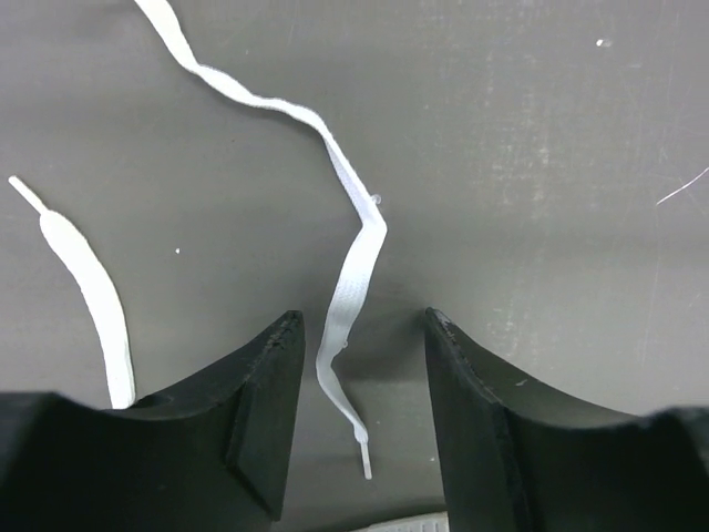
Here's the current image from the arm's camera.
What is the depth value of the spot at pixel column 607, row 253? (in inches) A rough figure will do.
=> approximately 6 inches
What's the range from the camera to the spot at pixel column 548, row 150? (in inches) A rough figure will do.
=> approximately 5 inches
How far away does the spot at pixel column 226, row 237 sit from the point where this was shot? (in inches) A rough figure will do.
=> approximately 6 inches
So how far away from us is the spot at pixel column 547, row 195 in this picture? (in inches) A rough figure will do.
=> approximately 5 inches
